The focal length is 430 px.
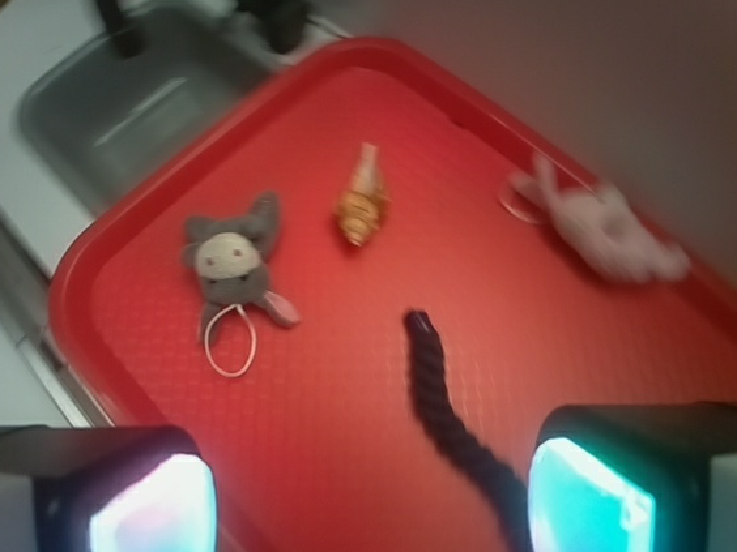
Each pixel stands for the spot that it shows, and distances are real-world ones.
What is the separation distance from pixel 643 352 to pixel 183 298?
277mm

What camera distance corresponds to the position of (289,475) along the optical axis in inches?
8.82

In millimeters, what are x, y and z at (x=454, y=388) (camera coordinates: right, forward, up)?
(48, 240, -63)

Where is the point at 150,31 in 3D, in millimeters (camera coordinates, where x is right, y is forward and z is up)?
(-180, 343, 203)

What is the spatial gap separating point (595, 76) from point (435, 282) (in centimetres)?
14.8

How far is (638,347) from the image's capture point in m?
0.248

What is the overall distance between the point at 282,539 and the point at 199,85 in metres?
0.314

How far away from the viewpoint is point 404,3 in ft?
0.969

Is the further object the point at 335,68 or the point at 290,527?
the point at 335,68

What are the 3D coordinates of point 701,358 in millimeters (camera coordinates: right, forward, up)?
(198, 245, -48)

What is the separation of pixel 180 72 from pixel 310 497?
0.317 metres

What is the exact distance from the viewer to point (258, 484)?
22.3cm

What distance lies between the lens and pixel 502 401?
0.781ft

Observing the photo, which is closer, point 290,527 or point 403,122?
point 290,527

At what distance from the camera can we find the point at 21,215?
0.284m

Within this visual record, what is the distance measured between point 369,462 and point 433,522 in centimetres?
4.5

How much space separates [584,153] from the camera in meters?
0.268

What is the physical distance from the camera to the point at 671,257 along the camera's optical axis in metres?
0.242

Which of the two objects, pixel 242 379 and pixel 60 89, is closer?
pixel 242 379

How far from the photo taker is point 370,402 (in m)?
0.238

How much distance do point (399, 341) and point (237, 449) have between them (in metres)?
0.108
